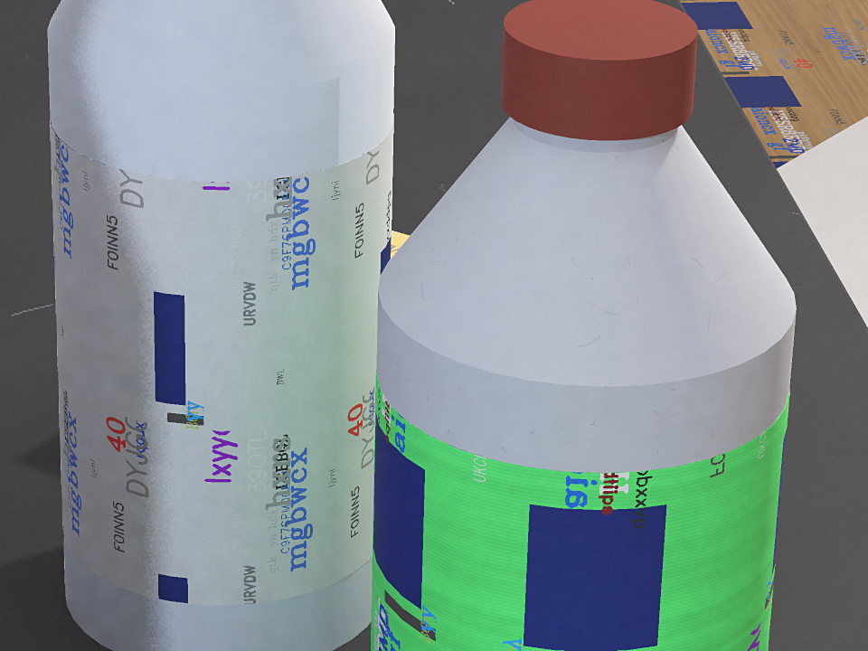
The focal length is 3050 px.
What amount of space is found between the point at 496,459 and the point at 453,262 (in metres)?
0.031

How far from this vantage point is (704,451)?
47.1 centimetres

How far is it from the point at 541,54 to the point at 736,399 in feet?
0.201

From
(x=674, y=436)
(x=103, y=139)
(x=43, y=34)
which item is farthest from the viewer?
(x=43, y=34)

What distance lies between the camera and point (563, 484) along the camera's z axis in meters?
0.468

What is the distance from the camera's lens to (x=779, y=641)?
593mm

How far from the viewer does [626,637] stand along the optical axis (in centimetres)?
48.0

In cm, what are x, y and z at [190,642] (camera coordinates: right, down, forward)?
(-4.6, 6.0, 57.5)

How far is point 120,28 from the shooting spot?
1.745ft

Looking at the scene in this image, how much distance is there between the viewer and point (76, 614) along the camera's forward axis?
1.943 feet

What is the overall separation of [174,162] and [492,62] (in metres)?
0.349

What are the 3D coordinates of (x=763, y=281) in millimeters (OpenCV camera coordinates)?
(52, -7, 479)

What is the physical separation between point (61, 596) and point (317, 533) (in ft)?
0.202

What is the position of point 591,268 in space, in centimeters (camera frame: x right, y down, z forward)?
(2.4, -0.9, 46.3)

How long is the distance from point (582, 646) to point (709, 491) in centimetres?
3.2

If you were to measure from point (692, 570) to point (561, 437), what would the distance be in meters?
0.034

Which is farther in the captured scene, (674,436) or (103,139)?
(103,139)

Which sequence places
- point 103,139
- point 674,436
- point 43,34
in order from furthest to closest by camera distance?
1. point 43,34
2. point 103,139
3. point 674,436

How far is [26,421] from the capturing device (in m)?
0.668

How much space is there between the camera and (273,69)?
0.529m

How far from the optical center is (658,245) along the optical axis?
1.528 ft

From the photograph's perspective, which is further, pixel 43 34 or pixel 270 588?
pixel 43 34
